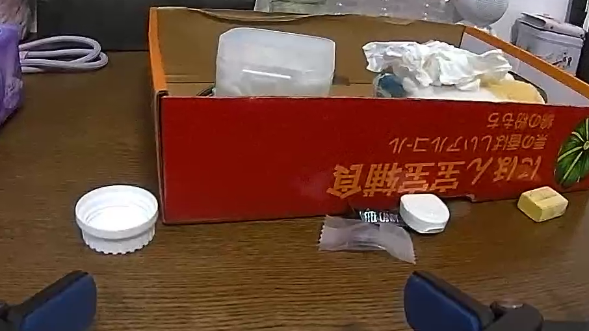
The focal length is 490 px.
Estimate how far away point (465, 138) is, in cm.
26.1
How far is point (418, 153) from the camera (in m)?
0.259
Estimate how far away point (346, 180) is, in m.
0.259
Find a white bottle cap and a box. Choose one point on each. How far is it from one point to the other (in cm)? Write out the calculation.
White bottle cap: at (114, 217), depth ≈ 22.8 cm
Box: at (233, 158), depth ≈ 24.0 cm
Difference in the image plane ≈ 6.4 cm
Depth difference = 24.0 − 22.8 = 1.2 cm
Total distance = √(difference in the image plane² + depth difference²) = √(6.4² + 1.2²) = 6.5 cm
